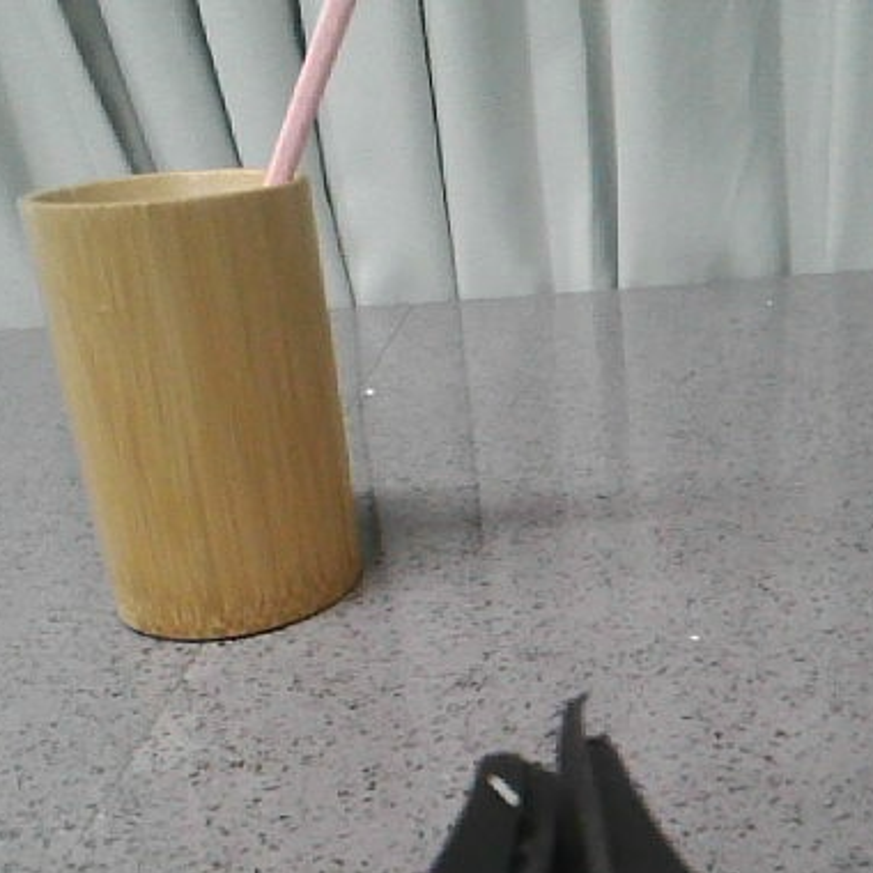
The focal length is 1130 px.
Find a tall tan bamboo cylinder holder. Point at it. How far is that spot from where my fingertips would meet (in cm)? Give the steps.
Where the fingertips would meet: at (559, 835), depth ≈ 11.7 cm
Tall tan bamboo cylinder holder: at (207, 400), depth ≈ 31.9 cm
Ahead = object depth − fingertip depth = 31.9 − 11.7 = 20.2 cm
Right of the fingertips ≈ -9.4 cm
Down from the fingertips ≈ -6.7 cm
Straight-line distance = √(ahead² + right² + down²) = √(20.2² + (-9.4)² + (-6.7)²) = 23.3 cm
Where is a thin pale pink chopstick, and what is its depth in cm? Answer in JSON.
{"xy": [308, 95], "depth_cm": 31.9}
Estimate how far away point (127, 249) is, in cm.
30.0
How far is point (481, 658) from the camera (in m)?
0.326
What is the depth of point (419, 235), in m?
0.747
